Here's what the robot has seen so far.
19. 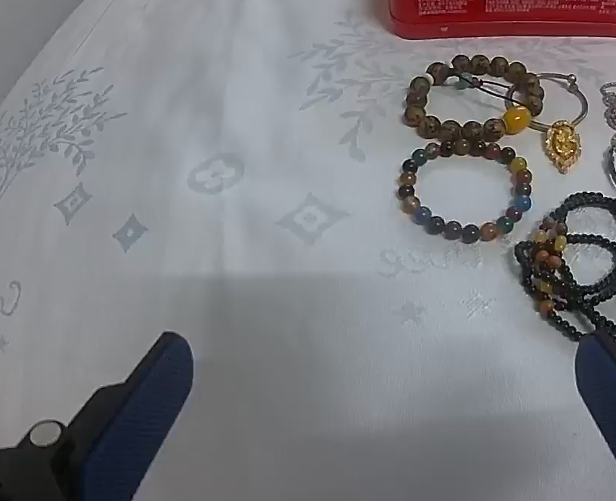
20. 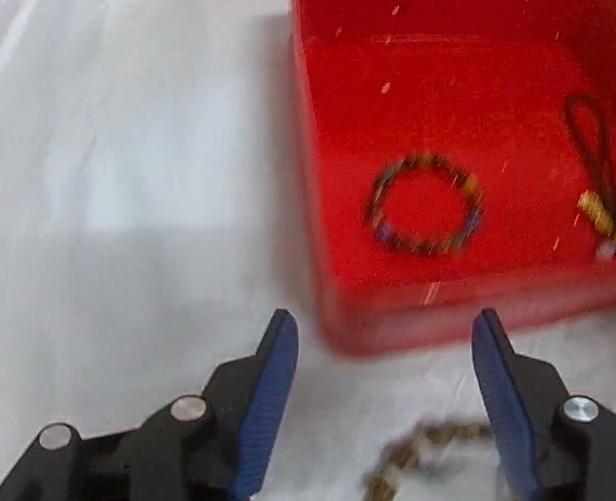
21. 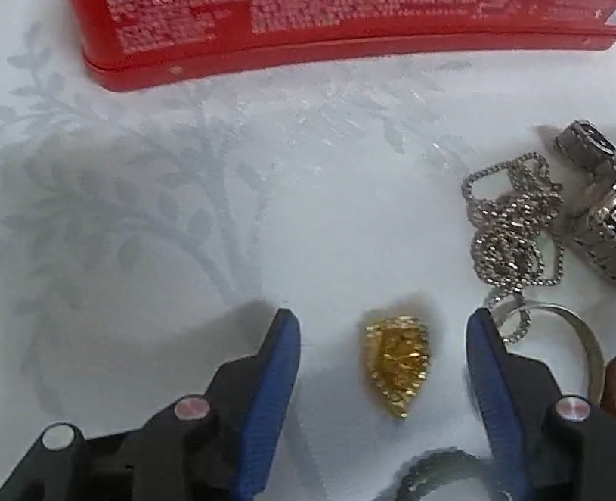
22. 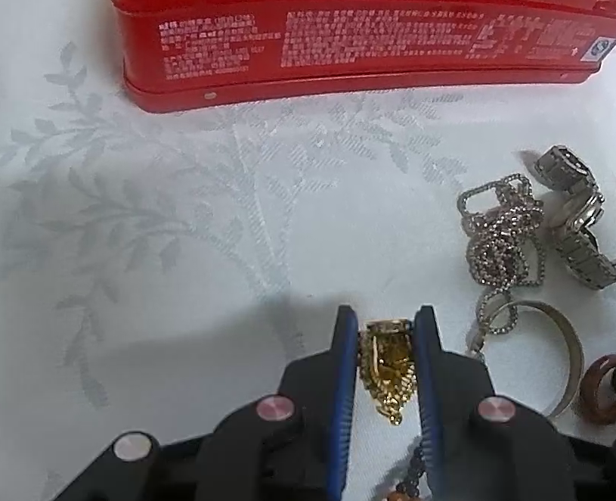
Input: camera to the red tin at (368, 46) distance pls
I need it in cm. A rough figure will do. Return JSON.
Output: {"answer_cm": 17}
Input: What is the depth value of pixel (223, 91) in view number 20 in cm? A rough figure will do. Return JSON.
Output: {"answer_cm": 29}
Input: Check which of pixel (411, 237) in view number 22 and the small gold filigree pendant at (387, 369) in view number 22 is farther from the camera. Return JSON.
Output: {"answer": "pixel (411, 237) in view number 22"}
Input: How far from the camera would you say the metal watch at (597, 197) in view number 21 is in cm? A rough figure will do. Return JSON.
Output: {"answer_cm": 14}
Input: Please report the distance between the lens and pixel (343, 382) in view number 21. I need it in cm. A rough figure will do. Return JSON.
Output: {"answer_cm": 13}
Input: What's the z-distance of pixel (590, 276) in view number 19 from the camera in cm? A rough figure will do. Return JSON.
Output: {"answer_cm": 17}
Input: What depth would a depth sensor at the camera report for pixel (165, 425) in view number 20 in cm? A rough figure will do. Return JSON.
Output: {"answer_cm": 8}
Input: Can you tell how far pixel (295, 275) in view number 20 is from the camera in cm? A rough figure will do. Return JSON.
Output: {"answer_cm": 22}
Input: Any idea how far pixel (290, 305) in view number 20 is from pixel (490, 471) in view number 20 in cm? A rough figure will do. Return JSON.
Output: {"answer_cm": 12}
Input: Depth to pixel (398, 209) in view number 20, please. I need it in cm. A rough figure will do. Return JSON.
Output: {"answer_cm": 24}
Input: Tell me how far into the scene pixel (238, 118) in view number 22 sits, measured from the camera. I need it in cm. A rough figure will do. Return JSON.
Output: {"answer_cm": 18}
